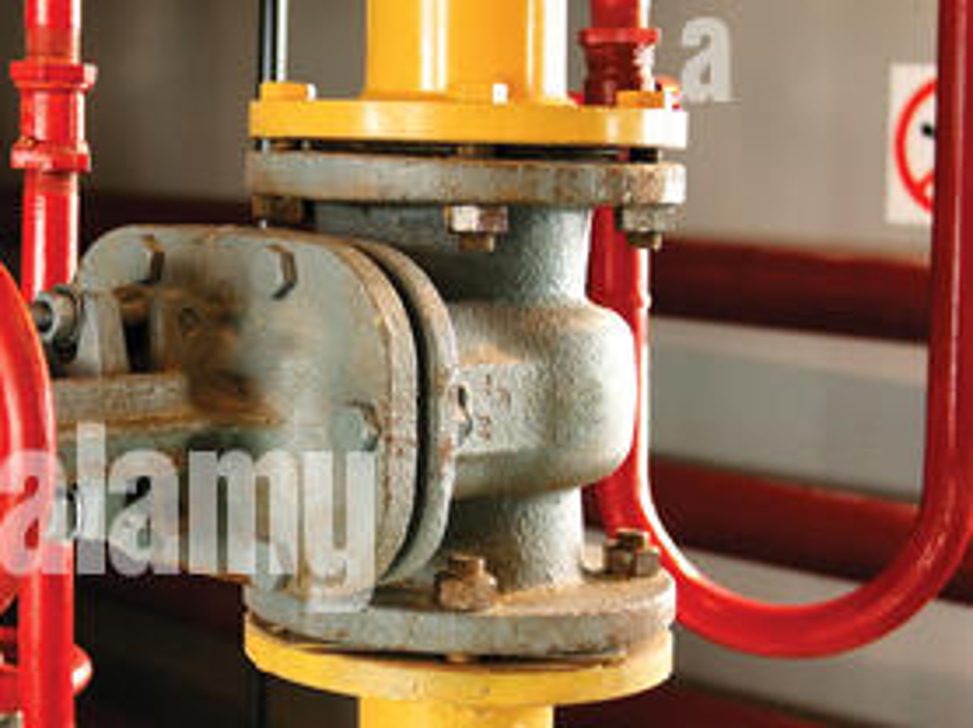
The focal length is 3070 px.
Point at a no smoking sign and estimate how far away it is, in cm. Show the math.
Position in the image: (911, 148)
Edge pixels: (908, 222), (915, 68)
Apparent size = sqrt((915 - 908)**2 + (222 - 68)**2) = 154 px
Physical size ~ 14.2 cm
Distance from the camera = focal length * physical size / apparent size = 3070 * 14.2 / 154 = 283.1 cm
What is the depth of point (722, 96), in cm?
302.6
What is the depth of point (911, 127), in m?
2.834
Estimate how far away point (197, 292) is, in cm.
142.0
